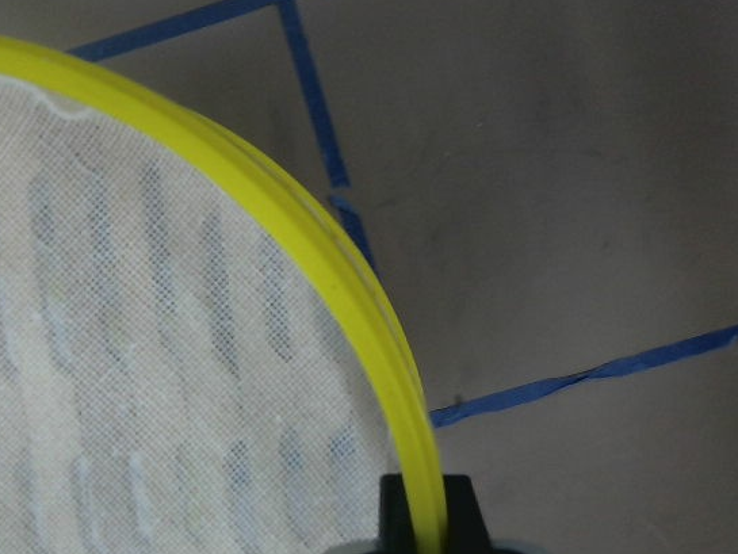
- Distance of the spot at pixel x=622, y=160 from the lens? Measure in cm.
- About 32.4 cm from the camera.
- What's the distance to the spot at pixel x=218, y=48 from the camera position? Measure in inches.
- Estimated at 12.8 in.
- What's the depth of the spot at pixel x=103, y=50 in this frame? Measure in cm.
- The spot at pixel x=103, y=50 sits about 32.8 cm away.
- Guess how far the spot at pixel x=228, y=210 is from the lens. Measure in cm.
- It's roughly 15.1 cm from the lens.
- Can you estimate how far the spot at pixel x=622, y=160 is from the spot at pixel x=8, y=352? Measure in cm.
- approx 28.7 cm
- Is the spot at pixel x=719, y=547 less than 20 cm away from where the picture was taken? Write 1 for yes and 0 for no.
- 0
